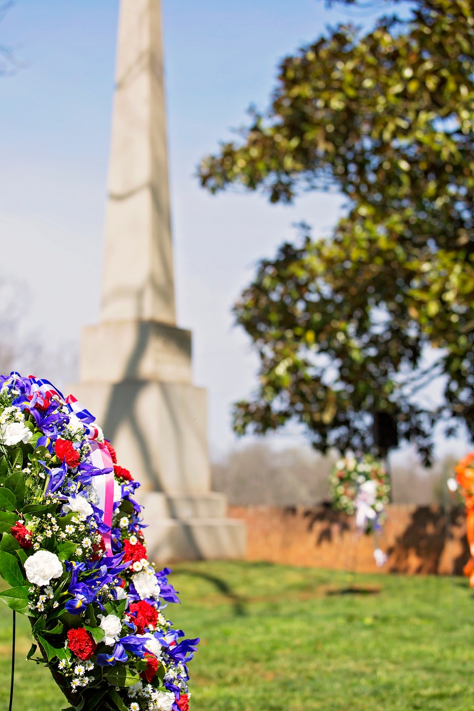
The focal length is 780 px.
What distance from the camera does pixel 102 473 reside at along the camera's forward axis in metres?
2.56

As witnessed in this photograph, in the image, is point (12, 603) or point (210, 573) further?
point (210, 573)

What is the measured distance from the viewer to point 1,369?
24523mm

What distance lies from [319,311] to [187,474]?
3.42 metres

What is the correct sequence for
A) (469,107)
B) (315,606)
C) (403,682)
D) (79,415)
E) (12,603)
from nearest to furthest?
(12,603) → (79,415) → (403,682) → (315,606) → (469,107)

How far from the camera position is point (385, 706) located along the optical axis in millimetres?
4678

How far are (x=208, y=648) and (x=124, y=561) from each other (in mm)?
4287

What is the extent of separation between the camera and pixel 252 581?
36.1 feet

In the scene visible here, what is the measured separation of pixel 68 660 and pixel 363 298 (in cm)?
1048

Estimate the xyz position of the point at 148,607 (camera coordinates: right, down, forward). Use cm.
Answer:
(-30, 86, 263)

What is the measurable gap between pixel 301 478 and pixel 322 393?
35.4m

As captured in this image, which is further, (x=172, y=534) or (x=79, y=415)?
(x=172, y=534)

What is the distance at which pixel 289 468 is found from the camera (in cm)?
4789

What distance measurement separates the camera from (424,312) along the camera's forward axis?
10811 millimetres

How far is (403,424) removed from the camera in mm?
14080

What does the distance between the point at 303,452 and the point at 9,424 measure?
49461 mm

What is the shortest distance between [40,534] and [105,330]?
1059 cm

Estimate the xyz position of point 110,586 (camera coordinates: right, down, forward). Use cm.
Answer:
(-40, 74, 246)

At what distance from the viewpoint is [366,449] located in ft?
48.0

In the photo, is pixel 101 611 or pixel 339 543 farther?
pixel 339 543

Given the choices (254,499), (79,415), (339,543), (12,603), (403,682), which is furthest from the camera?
(254,499)

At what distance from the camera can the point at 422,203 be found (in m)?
12.9

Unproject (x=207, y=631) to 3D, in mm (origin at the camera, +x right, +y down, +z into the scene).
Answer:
(-284, 2663, 7456)
